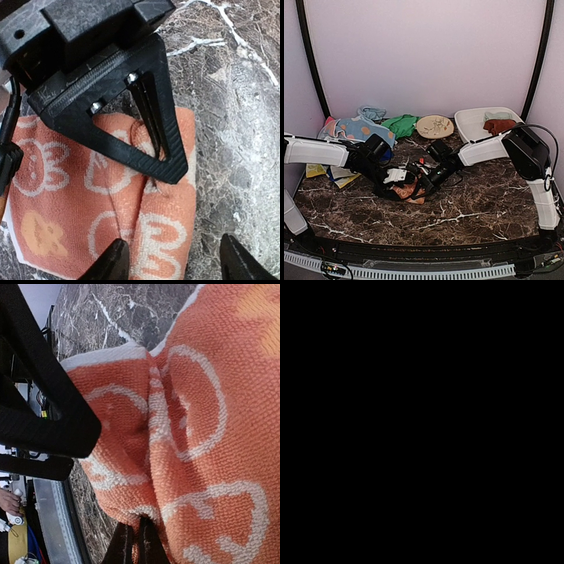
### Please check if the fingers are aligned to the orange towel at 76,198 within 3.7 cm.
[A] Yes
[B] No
B

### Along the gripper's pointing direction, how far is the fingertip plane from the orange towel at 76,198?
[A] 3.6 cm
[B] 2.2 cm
A

